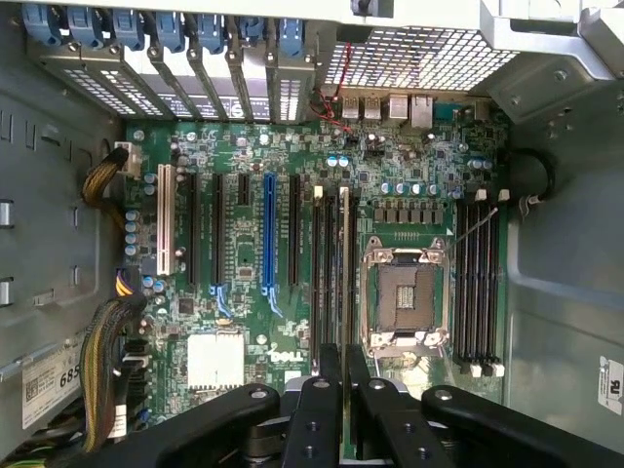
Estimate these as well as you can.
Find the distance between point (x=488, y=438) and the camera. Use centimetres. It's 9 centimetres away.
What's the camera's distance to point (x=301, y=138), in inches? I'd estimate 13 inches.
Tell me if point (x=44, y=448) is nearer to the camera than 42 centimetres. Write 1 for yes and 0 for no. 1
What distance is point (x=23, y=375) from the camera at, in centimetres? About 20 centimetres.
